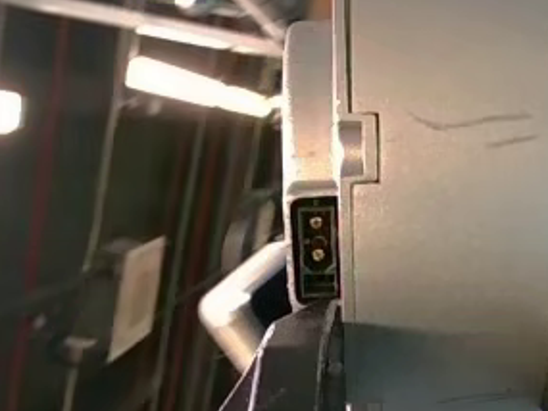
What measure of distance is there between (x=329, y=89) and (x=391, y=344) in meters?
0.038

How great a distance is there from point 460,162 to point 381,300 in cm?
1.9

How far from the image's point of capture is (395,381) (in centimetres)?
9.4

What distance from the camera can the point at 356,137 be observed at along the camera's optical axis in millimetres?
91

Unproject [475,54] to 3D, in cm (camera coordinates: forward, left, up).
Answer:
(9.2, -2.5, 1.8)

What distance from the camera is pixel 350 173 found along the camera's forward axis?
3.56 inches

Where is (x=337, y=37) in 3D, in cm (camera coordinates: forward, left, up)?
(9.5, -0.8, 2.0)

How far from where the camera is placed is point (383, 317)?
9.1 centimetres

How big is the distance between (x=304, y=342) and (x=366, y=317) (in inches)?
0.45

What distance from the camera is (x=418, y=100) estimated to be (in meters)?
0.091

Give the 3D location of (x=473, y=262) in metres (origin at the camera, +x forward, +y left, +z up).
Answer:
(0.088, -0.024, -0.007)

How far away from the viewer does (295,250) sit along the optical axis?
10.7 centimetres

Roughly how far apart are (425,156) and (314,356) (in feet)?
0.090

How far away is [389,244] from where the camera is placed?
0.090 m

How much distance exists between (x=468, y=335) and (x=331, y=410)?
0.076 feet

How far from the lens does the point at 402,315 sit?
9.1 centimetres

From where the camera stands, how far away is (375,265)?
0.090 meters
